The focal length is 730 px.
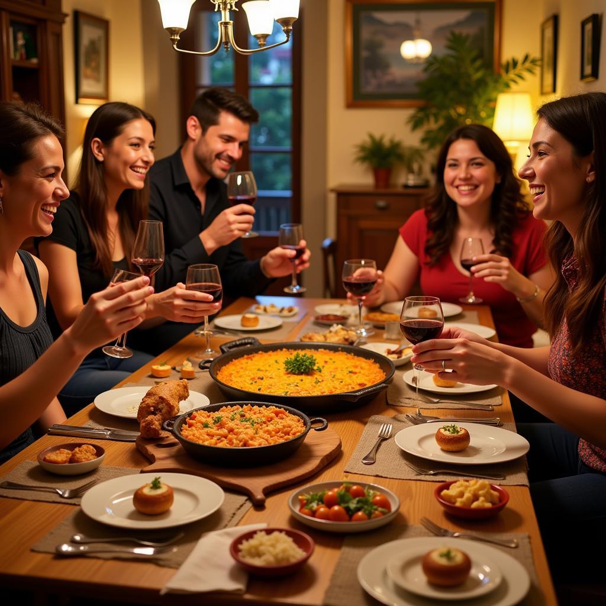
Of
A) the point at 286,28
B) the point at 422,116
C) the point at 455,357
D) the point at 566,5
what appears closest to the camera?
the point at 455,357

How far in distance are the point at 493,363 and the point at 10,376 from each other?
1.17m

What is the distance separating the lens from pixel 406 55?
5539mm

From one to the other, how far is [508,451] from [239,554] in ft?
2.17

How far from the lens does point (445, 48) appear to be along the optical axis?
5508 millimetres

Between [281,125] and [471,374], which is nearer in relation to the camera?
[471,374]

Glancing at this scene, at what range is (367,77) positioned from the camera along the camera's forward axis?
574cm

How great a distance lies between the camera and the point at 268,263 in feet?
10.1

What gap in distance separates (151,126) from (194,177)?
0.64 m

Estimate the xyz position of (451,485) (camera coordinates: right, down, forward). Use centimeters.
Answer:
(27, 33, 133)

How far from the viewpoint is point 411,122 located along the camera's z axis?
570cm

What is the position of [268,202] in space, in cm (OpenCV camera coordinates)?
(-30, -86, 631)

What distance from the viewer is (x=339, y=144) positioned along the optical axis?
5.91m

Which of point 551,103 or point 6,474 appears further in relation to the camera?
point 551,103

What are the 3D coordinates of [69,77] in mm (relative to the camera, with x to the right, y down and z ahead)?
(-1673, -1618, 5266)

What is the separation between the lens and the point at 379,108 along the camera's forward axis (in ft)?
19.0

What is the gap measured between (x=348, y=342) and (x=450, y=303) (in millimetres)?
771

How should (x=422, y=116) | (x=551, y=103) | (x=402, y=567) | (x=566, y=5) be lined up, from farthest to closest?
(x=422, y=116) → (x=566, y=5) → (x=551, y=103) → (x=402, y=567)

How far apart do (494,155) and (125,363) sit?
1.76m

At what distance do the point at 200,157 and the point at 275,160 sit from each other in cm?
282

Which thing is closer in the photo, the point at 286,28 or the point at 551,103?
the point at 551,103

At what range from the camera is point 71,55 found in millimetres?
5305

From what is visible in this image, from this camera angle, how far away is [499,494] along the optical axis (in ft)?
4.30
